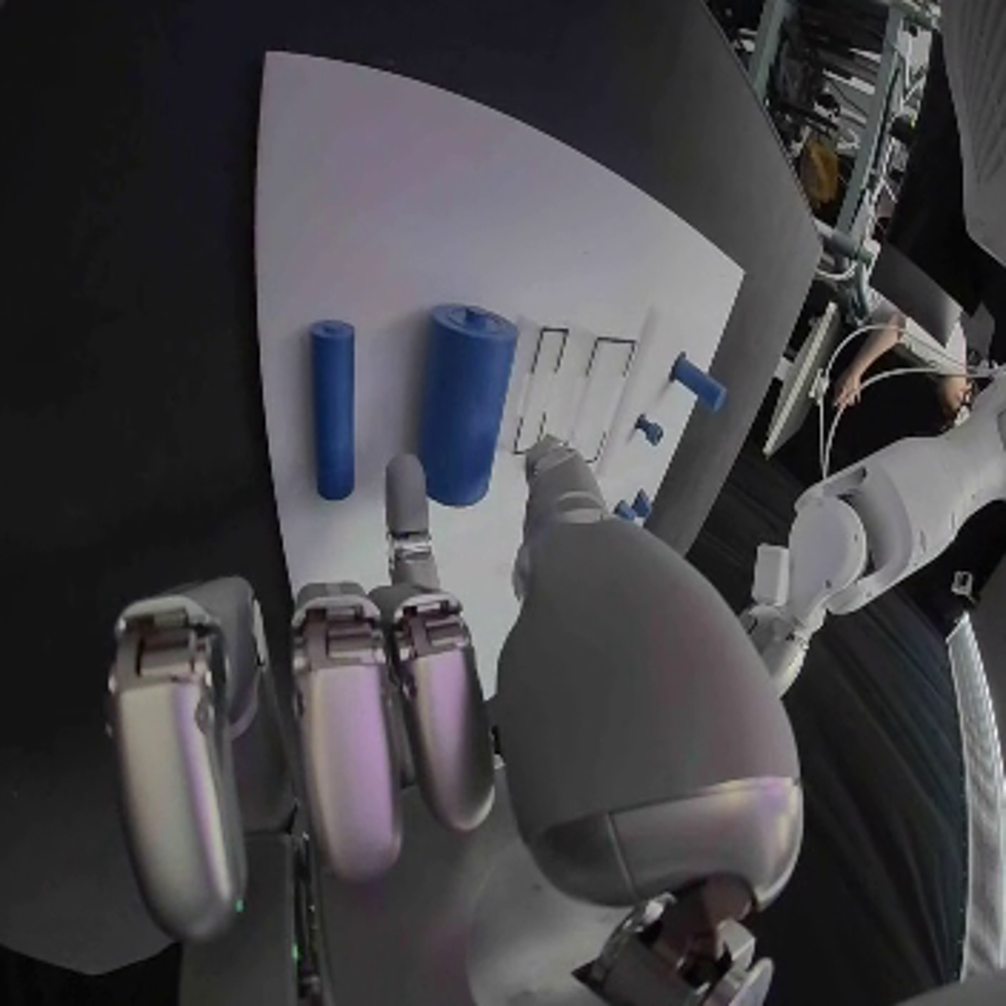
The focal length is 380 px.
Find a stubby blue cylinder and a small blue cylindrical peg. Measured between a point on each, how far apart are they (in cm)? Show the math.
Stubby blue cylinder: pixel (470, 347), depth ≈ 12.4 cm
Small blue cylindrical peg: pixel (684, 372), depth ≈ 26.9 cm
Offset in the image plane ≈ 16.1 cm
Depth offset = 26.9 - 12.4 = 14.5 cm
Total distance = √(offset in the image plane² + depth offset²) = √(16.1² + 14.5²) = 21.7 cm
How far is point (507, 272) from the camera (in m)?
0.149
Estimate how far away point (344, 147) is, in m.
0.085
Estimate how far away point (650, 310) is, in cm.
22.7
